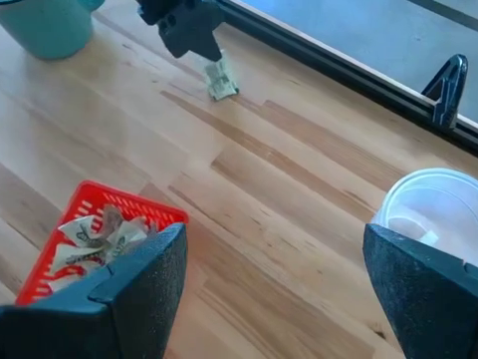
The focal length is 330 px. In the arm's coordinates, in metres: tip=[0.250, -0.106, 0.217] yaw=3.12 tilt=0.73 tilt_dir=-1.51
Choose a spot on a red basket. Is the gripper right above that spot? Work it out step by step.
Red basket: pixel (95, 194)
Where the gripper would land: (277, 283)
Offset right in the picture ≈ -0.178 m
Offset up in the picture ≈ 0.078 m
Picture right, in the arm's axes = (cos(yaw), sin(yaw)) = (cos(3.12), sin(3.12)) = (-1.000, 0.022)
Picture up, in the arm's axes = (-sin(yaw), cos(yaw)) = (-0.022, -1.000)
Move = offset right * picture right + offset up * picture up = -0.178 * (-1.000, 0.022) + 0.078 * (-0.022, -1.000) = (0.176, -0.082) m
New position = tip + move = (0.250, -0.106) + (0.176, -0.082) = (0.426, -0.188) m
Distance to move = sqrt(0.176^2 + (-0.082)^2) = 0.194 m
Lined up (within 0.02 m)? 0.194 >= 0.02, so no
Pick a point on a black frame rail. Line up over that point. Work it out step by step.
Black frame rail: pixel (433, 116)
Where the gripper would land: (277, 283)
Offset right in the picture ≈ 0.182 m
Offset up in the picture ≈ 0.181 m
Picture right, in the arm's axes = (cos(yaw), sin(yaw)) = (cos(3.12), sin(3.12)) = (-1.000, 0.022)
Picture up, in the arm's axes = (-sin(yaw), cos(yaw)) = (-0.022, -1.000)
Move = offset right * picture right + offset up * picture up = 0.182 * (-1.000, 0.022) + 0.181 * (-0.022, -1.000) = (-0.186, -0.177) m
New position = tip + move = (0.250, -0.106) + (-0.186, -0.177) = (0.064, -0.283) m
Distance to move = sqrt((-0.186)^2 + (-0.177)^2) = 0.257 m
Lined up already (within 0.02 m)? 0.257 >= 0.02, so no
